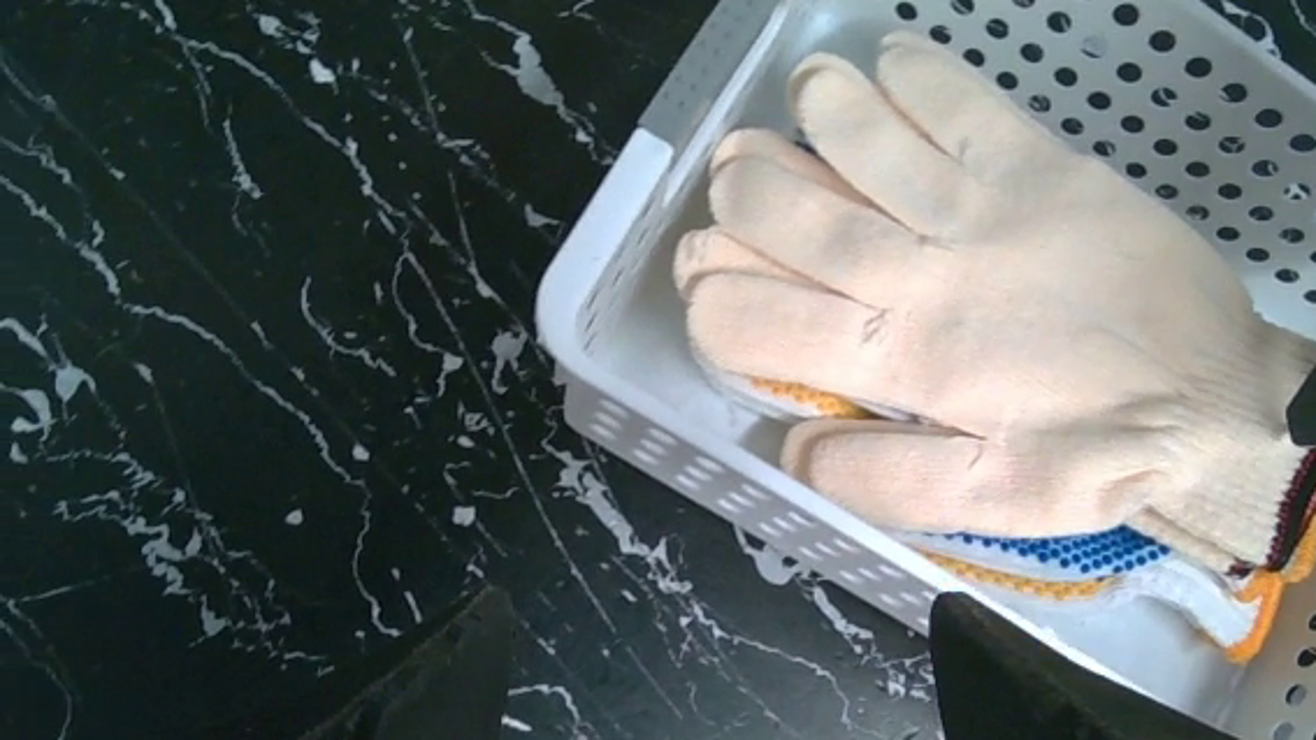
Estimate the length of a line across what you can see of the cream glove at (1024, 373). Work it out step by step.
Physical size ≈ 20.8 cm
Opposite edges: (715, 152), (1266, 547)
Size in the image = √((1266 - 715)² + (547 - 152)²) = 678 px
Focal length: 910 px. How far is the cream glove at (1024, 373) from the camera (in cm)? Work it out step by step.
Depth = focal length · physical size / size in the image = 910 · 20.8 / 678 = 27.9 cm
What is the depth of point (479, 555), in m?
0.281
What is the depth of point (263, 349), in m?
0.275
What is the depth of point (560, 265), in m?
0.215
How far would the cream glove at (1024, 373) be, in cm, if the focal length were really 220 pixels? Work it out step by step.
Depth = focal length · physical size / size in the image = 220 · 20.8 / 678 = 6.7 cm
